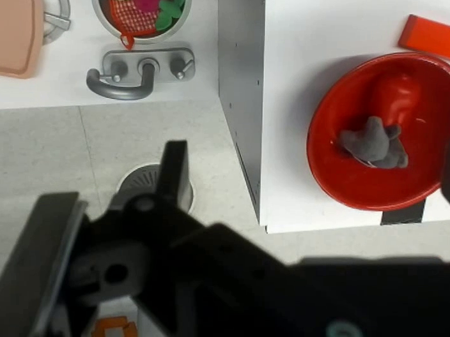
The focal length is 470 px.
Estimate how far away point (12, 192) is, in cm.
141.4
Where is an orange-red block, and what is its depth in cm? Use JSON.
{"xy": [449, 41], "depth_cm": 44.7}
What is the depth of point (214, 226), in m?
0.099
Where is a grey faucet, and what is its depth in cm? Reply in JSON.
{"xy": [131, 91], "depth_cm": 69.3}
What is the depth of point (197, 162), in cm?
144.9
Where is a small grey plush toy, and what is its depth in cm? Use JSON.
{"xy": [376, 144], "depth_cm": 45.0}
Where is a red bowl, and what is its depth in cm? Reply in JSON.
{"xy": [431, 146], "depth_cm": 46.9}
